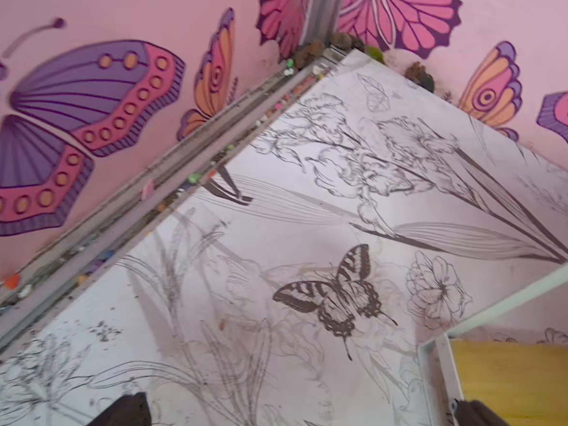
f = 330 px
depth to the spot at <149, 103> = 0.29 m
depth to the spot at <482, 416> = 0.08 m
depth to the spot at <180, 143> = 0.36 m
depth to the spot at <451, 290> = 0.25 m
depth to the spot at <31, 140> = 0.22 m
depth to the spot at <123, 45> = 0.24 m
